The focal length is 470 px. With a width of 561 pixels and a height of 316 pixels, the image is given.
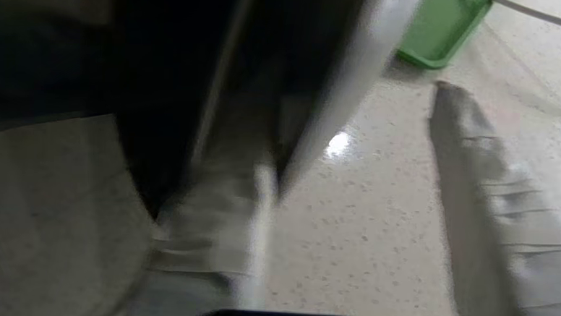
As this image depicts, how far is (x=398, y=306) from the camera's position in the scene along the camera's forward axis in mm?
256

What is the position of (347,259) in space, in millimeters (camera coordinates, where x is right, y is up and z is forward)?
(37, -56, 260)

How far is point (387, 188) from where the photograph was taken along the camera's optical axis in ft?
0.958

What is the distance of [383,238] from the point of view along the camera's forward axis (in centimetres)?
27.3

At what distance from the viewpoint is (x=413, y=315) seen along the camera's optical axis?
0.256m

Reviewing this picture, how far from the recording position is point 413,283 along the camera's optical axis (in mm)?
266

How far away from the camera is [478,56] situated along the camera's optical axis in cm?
39.0

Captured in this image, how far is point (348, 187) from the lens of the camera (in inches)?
11.14

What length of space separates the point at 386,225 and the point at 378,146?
0.055 m

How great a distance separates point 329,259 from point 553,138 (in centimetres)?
23.9

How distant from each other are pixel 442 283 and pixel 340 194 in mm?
79

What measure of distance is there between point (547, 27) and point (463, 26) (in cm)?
12.6

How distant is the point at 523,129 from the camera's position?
363 millimetres

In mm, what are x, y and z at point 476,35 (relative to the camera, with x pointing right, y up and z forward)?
(178, 112, 406)

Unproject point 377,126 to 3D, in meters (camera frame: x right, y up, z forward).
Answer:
(0.066, 0.021, 0.314)

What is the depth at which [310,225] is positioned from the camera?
0.263m
